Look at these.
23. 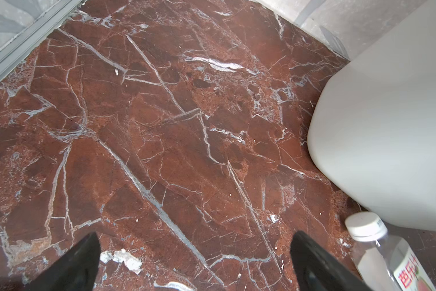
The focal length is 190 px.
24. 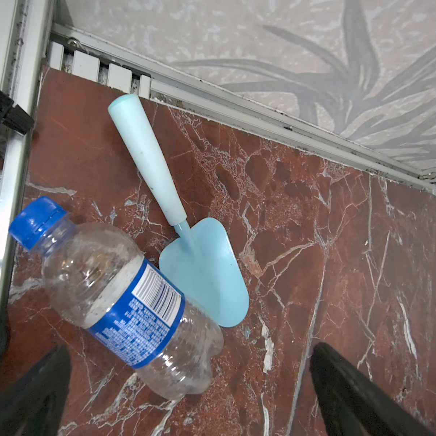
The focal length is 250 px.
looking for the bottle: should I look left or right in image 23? Right
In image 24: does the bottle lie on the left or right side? Left
